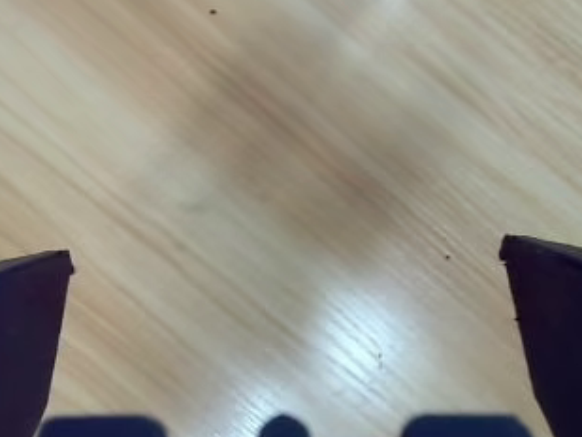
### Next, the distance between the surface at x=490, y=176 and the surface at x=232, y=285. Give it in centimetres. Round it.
13 cm

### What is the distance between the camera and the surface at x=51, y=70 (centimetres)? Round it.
28 cm

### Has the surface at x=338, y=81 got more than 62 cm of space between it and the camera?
no

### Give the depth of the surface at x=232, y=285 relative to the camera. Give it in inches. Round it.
11 in

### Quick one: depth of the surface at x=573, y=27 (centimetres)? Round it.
27 cm

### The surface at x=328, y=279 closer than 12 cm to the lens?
no

